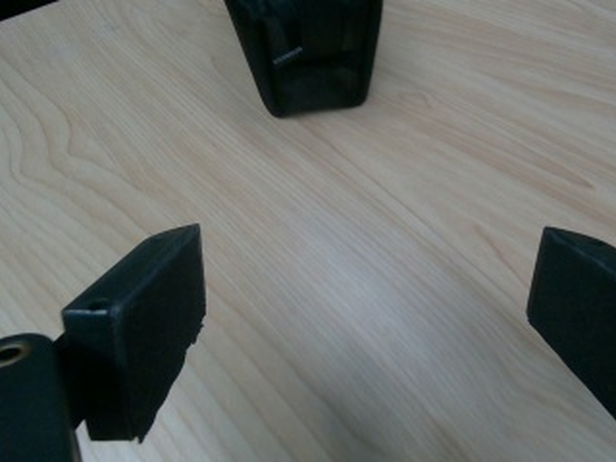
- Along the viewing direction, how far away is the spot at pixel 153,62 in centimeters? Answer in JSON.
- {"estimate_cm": 28.7}
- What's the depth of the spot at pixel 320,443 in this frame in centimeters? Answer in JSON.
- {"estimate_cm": 13.4}
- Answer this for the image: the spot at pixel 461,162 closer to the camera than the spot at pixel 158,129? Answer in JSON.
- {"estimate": true}
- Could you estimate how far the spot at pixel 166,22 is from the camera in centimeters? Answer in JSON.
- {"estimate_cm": 32.2}
